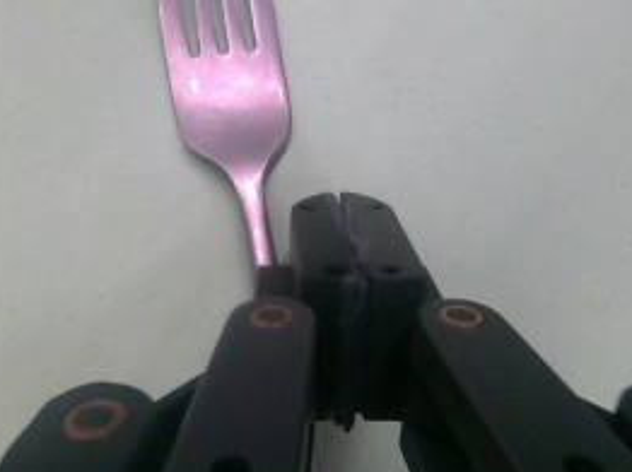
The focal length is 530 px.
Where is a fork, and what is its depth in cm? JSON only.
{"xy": [227, 85], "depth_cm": 10.9}
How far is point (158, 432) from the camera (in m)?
0.06
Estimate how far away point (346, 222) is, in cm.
9.7
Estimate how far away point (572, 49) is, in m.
0.12
